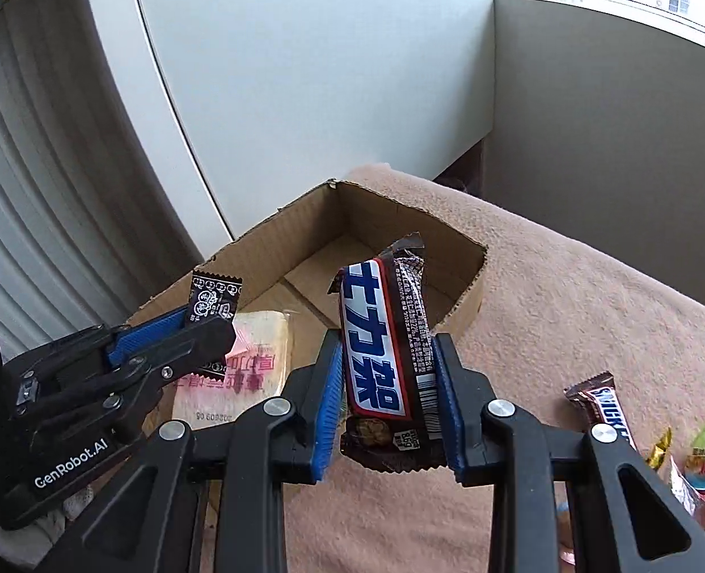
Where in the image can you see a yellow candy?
(658, 447)

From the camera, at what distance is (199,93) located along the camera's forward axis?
0.246 meters

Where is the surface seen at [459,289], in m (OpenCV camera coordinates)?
(0.079, 0.003, 0.252)

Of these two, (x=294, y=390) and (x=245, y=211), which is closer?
(x=294, y=390)

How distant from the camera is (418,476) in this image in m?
0.188

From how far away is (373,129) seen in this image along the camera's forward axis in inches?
16.72

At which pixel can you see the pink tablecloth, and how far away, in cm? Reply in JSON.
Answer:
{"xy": [637, 324], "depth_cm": 21.1}

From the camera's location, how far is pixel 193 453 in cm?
6.8

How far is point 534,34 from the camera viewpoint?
0.459m

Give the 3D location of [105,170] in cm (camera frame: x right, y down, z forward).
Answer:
(-28.6, -12.1, 31.0)

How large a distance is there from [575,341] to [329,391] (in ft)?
0.708

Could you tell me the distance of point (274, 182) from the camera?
35.8 centimetres

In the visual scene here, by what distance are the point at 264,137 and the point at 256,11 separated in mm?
128

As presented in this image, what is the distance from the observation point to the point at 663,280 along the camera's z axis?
557 mm

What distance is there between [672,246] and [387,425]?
2.550ft

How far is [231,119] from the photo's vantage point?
282 millimetres

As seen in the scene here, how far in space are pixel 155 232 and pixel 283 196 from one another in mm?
183

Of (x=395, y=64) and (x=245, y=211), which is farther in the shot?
(x=395, y=64)

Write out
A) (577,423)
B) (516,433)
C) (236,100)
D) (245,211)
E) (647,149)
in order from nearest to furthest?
1. (516,433)
2. (577,423)
3. (236,100)
4. (245,211)
5. (647,149)
